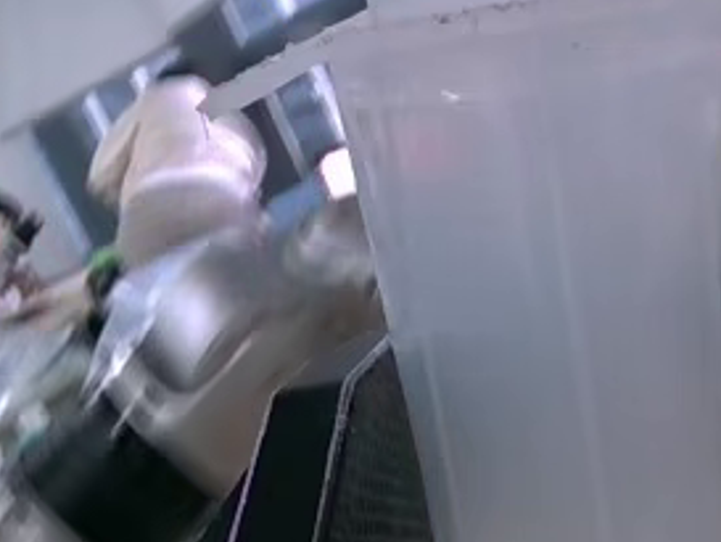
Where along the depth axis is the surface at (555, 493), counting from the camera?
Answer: 9.1 cm.
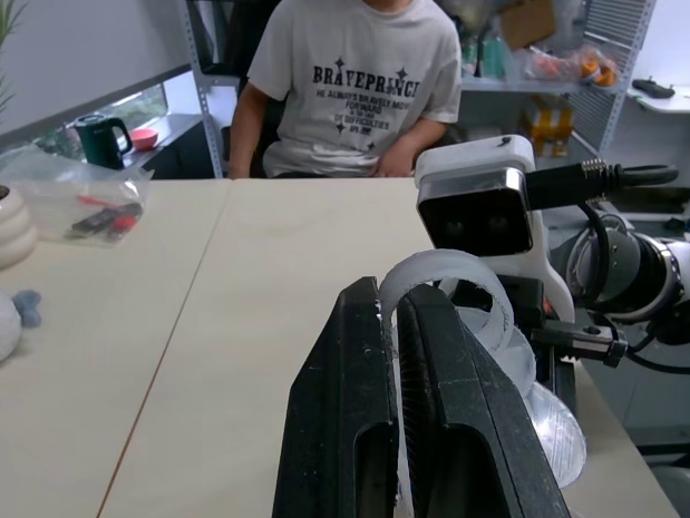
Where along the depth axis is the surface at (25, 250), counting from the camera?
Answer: 50.7 cm.
